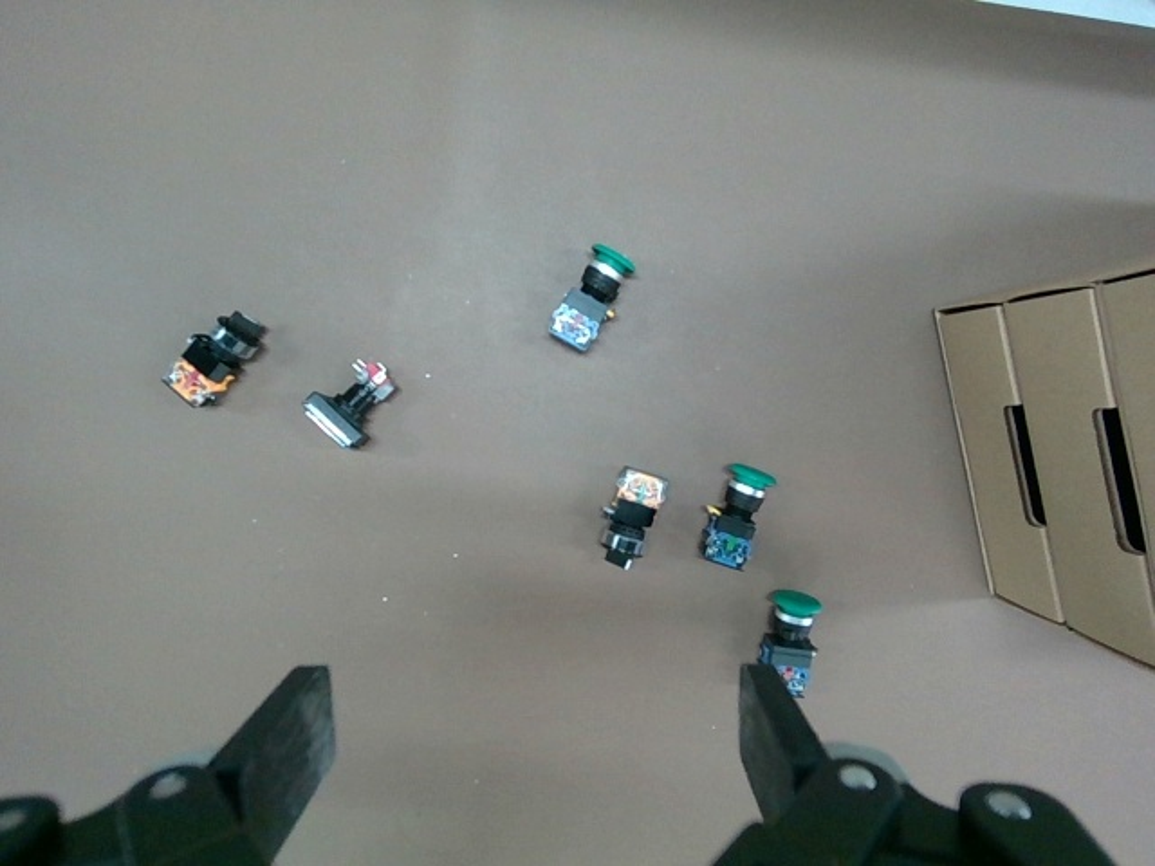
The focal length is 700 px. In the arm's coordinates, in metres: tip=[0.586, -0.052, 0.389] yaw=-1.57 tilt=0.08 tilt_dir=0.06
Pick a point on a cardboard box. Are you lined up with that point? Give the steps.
Cardboard box: pixel (1053, 361)
Going straight down, the gripper lands at: (566, 492)
Offset right in the image: about 0.312 m
Offset up in the image: about 0.091 m
Image right, in the arm's axes = (cos(yaw), sin(yaw)) = (cos(-1.57), sin(-1.57)) = (0.001, -1.000)
Image up, in the arm's axes = (-sin(yaw), cos(yaw)) = (1.000, 0.001)
Move = offset right * image right + offset up * image up = 0.312 * (0.001, -1.000) + 0.091 * (1.000, 0.001) = (0.091, -0.312) m
Target = tip + move = (0.586, -0.052) + (0.091, -0.312) = (0.677, -0.364) m
Distance to move = sqrt(0.091^2 + (-0.312)^2) = 0.325 m
Lined up (within 0.02 m)? 0.325 >= 0.02, so no
